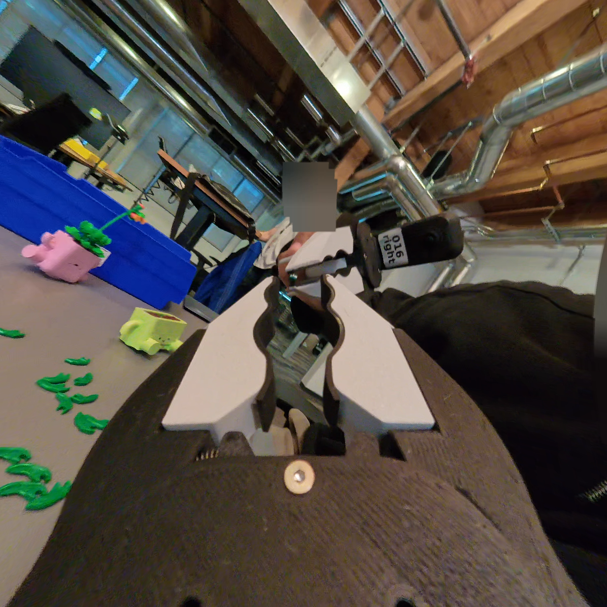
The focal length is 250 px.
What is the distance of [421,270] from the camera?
3488 millimetres

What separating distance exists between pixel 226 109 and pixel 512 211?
4.80 m

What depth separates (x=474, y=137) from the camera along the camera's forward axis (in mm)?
2587

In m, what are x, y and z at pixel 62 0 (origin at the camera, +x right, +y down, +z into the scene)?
(-4.202, -5.283, 4.445)

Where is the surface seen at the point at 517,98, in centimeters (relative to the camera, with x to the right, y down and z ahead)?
(132.4, -126.6, 157.5)

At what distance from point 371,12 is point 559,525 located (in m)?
3.66

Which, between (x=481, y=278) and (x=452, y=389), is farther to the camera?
(x=481, y=278)

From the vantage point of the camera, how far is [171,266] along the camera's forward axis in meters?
0.44

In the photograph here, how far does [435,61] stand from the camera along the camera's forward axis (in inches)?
92.03

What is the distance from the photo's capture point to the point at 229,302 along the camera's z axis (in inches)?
78.62

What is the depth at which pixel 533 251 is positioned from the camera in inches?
106.56

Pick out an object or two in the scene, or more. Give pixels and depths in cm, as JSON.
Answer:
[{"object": "lime green pot", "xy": [152, 330], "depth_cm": 29.8}, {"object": "blue bin", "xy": [98, 213], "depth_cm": 37.7}]

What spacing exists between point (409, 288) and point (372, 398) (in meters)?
3.67

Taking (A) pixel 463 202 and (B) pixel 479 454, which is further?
(A) pixel 463 202

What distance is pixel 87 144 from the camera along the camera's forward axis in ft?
12.82

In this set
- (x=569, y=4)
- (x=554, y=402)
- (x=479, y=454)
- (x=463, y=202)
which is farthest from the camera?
(x=463, y=202)

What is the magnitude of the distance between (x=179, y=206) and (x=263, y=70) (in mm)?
3519

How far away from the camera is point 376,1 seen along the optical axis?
2.30m
